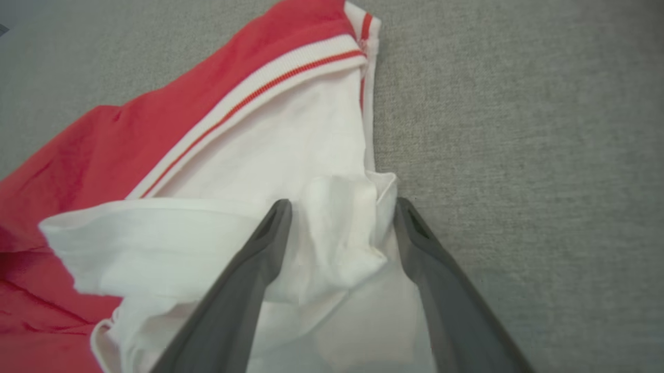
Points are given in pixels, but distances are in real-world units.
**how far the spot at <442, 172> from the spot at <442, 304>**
Just about 5.2cm.

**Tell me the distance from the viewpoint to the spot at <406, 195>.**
10.1cm, roughly.

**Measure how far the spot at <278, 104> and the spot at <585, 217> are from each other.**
Close to 12.1cm.

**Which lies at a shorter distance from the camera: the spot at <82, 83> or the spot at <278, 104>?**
The nearer one is the spot at <278, 104>.

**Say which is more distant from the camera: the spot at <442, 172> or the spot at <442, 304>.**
That's the spot at <442, 172>.

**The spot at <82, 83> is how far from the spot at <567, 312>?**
They're about 31.8cm apart.

